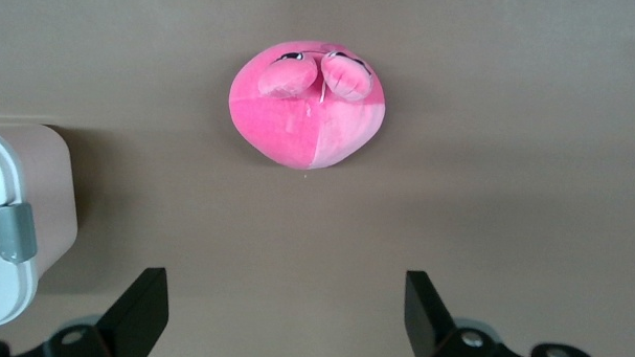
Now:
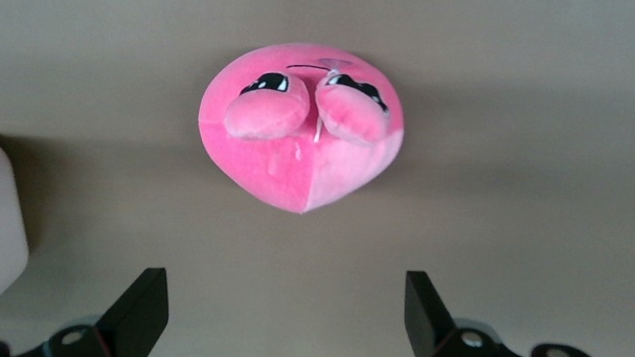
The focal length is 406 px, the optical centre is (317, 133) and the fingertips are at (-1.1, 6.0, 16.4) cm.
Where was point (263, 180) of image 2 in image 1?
[281, 138]
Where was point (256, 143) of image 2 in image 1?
[278, 107]
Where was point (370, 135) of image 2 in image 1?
[360, 87]
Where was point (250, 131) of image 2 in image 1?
[279, 85]
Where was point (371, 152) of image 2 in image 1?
[362, 113]
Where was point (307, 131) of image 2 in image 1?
[315, 94]
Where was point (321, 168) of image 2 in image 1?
[326, 122]
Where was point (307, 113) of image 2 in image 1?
[315, 76]
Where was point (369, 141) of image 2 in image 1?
[360, 94]
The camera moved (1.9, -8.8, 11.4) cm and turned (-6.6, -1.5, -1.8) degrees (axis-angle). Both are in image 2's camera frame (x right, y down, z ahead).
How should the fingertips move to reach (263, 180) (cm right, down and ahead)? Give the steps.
Same point in image 1: (281, 138)
Lens distortion: small
Corrected for the turn = (281, 138) rotated by (6.6, 1.5, 1.8) degrees = (292, 90)
Disparity in y = 90 - 180 = -90 px
Pixels from centre = 90 - 133 = -43 px
Depth = (focal length · move down - pixels from centre · move ahead) / disparity = (406 · (-8.8) - (-43) · 11.4) / (-90) = (-3572.8 - (-490.2)) / (-90) = -3082.6 / (-90) = 34.3 cm
Right of the camera = (x - centre x) · depth / focal length = (263 - 317) · 34.3 / 406 = -4.6 cm
Down from the camera = (y - centre y) · depth / focal length = (180 - 133) · 34.3 / 406 = 4.0 cm
From the fingertips = (right, down, depth) - fingertips = (-4.6, 4.0, 34.3) - (-1.1, 6.0, 16.4) = (-3.5, -2.0, 17.9) cm
Between the fingers? no
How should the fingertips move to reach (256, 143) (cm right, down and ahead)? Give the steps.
Same point in image 1: (278, 107)
Lens distortion: small
Corrected for the turn = (278, 107) rotated by (6.6, 1.5, 1.8) degrees = (290, 59)
Disparity in y = 59 - 143 = -84 px
Pixels from centre = 59 - 133 = -74 px
Depth = (focal length · move down - pixels from centre · move ahead) / disparity = (406 · (-8.8) - (-74) · 11.4) / (-84) = (-3572.8 - (-843.6)) / (-84) = -2729.2 / (-84) = 32.5 cm
Right of the camera = (x - centre x) · depth / focal length = (256 - 317) · 32.5 / 406 = -4.9 cm
Down from the camera = (y - centre y) · depth / focal length = (143 - 133) · 32.5 / 406 = 0.8 cm
From the fingertips = (right, down, depth) - fingertips = (-4.9, 0.8, 32.5) - (-1.1, 6.0, 16.4) = (-3.8, -5.2, 16.1) cm
Between the fingers? no
